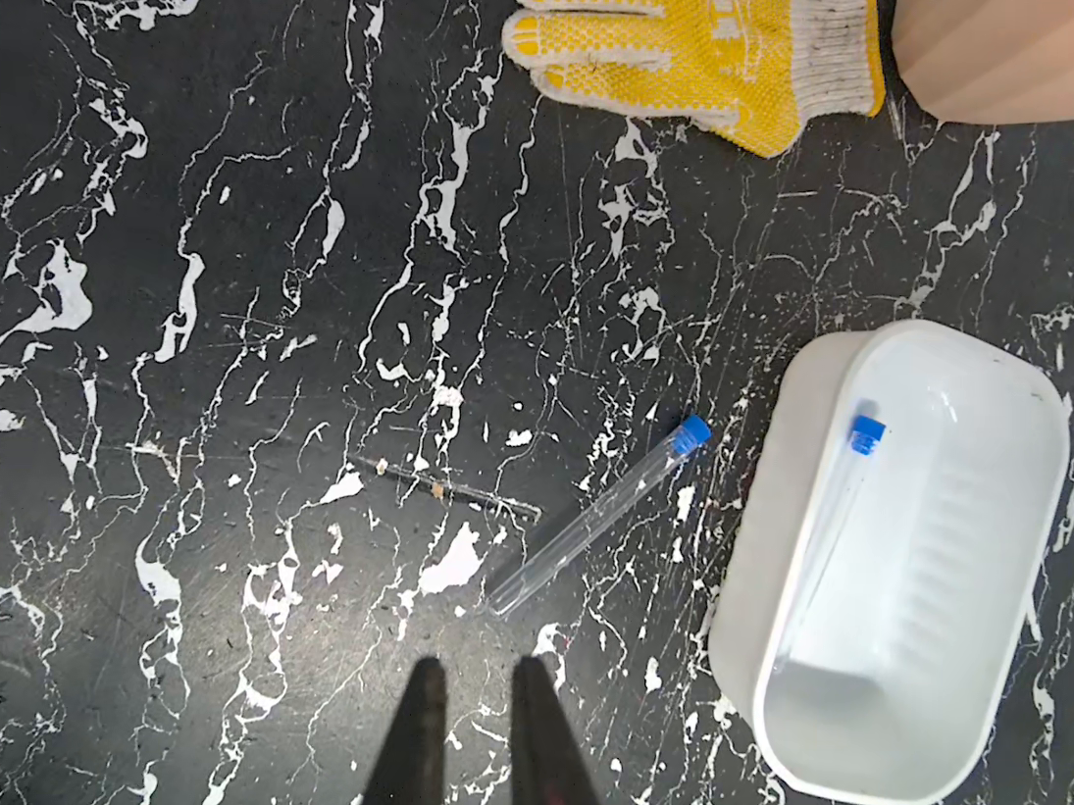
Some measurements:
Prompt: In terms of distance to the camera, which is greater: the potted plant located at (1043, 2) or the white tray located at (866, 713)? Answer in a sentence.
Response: The white tray is further away.

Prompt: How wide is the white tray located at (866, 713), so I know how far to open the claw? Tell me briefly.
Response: Approximately 168 millimeters.

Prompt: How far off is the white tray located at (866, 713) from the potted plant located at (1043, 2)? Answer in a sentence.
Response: I'd say 389 millimeters.

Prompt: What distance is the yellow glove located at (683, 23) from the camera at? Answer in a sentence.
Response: The camera is 362 millimeters from the yellow glove located at (683, 23).

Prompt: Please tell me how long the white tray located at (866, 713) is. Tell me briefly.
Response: around 248 millimeters

